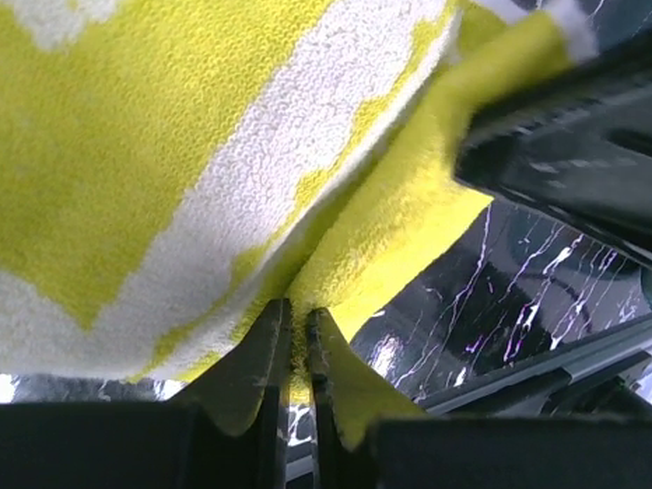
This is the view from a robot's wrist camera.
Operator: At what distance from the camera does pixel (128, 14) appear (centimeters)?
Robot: I'd say 8.9 centimeters.
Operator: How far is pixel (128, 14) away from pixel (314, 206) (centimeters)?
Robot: About 5.8 centimeters apart.
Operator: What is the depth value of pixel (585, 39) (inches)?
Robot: Around 5.4 inches.
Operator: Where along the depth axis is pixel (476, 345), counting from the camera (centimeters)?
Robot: Maybe 28.6 centimeters.
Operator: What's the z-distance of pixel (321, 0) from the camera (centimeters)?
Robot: Around 10.9 centimeters.
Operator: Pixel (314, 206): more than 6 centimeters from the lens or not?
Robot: Yes
